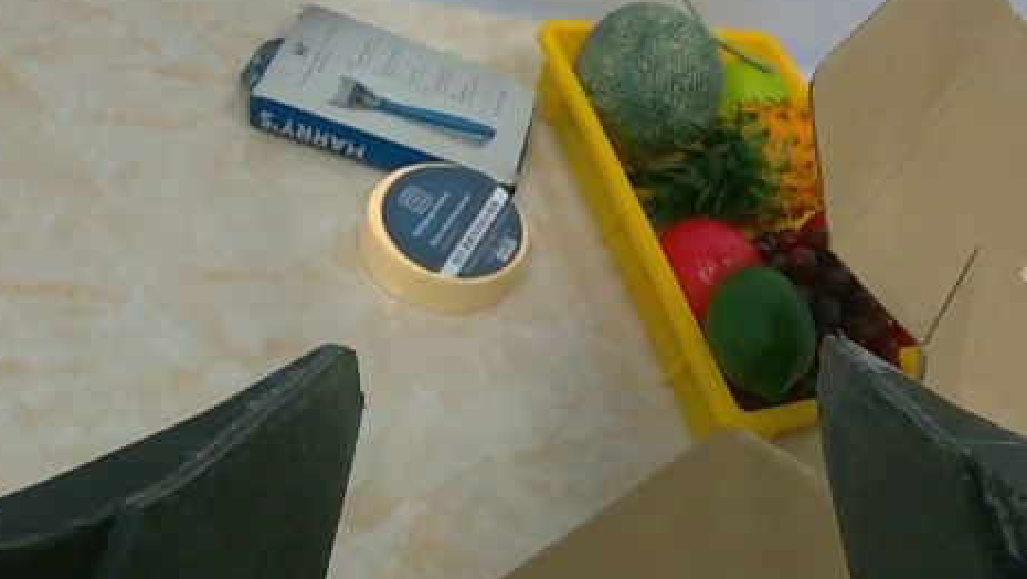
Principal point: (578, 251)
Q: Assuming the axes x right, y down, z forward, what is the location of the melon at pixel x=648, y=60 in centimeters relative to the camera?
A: 5.1, -14.0, 63.7
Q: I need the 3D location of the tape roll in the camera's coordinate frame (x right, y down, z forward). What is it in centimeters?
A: -8.8, -0.9, 55.8
